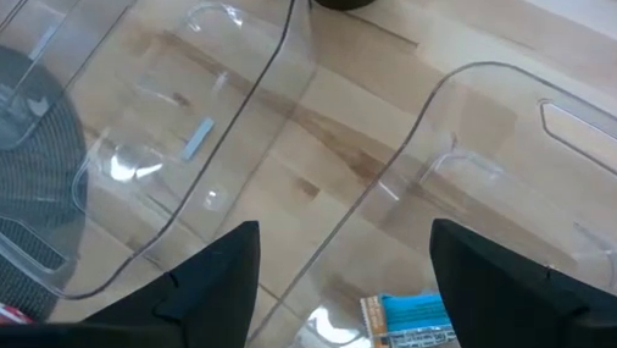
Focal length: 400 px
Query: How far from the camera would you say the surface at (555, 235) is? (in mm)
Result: 269 millimeters.
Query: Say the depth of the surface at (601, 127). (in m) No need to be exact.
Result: 0.19 meters.
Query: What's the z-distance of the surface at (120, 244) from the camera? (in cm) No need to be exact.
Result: 34 centimeters.
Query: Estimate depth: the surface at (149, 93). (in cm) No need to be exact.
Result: 37 centimeters.
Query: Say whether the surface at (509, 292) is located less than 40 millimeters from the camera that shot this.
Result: Nope.
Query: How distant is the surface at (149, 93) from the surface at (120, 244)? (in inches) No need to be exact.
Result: 5 inches.
